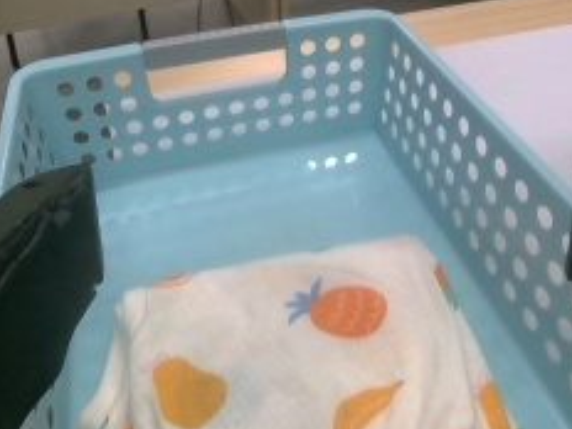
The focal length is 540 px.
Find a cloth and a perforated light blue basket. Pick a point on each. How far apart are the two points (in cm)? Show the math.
Cloth: pixel (309, 348), depth ≈ 22.4 cm
Perforated light blue basket: pixel (356, 151), depth ≈ 33.9 cm
Gap across the image ≈ 9.0 cm
Depth gap = 33.9 - 22.4 = 11.5 cm
Distance = √(gap across the image² + depth gap²) = √(9.0² + 11.5²) = 14.6 cm
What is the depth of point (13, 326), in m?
0.067
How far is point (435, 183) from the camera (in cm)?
28.4
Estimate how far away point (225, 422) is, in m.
0.198
